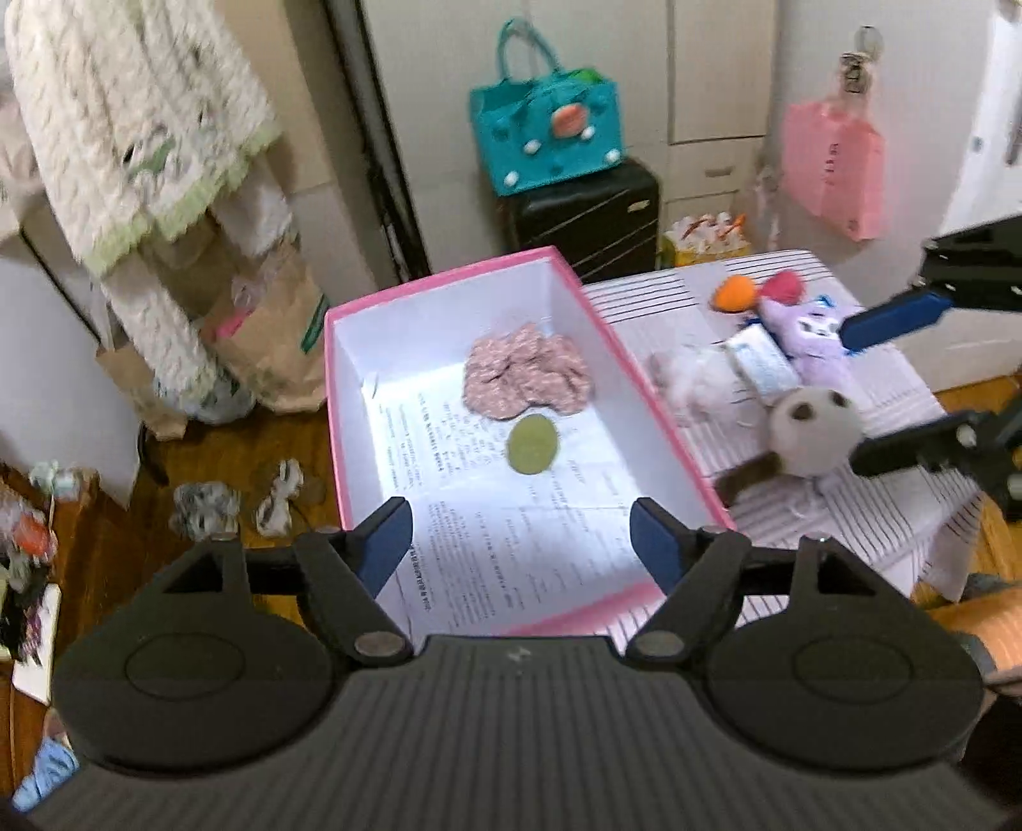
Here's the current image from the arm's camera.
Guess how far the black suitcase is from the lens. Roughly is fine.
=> Roughly 38 in from the viewpoint.
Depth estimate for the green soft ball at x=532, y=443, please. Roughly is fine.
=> That's 15 in.
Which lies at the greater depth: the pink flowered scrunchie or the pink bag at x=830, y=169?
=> The farther one is the pink bag.
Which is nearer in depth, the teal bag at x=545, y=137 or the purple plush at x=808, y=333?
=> The purple plush sits closer.
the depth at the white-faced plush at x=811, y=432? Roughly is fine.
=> Estimated at 13 in.
